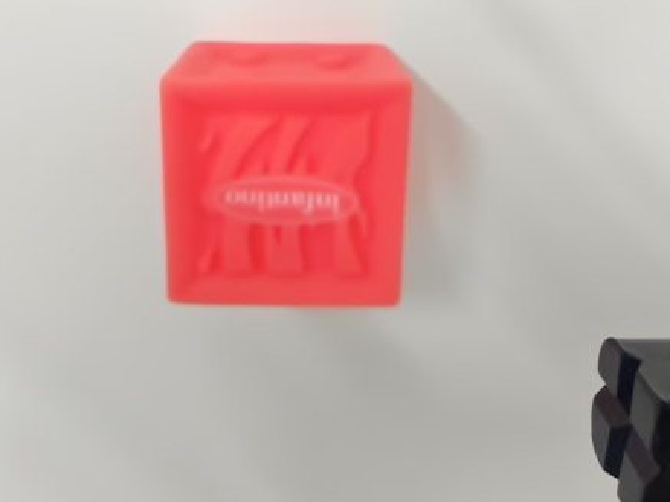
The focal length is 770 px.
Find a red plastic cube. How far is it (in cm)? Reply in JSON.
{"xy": [286, 135], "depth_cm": 16.7}
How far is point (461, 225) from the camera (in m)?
0.224
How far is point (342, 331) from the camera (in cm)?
23.2
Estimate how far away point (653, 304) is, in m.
0.231
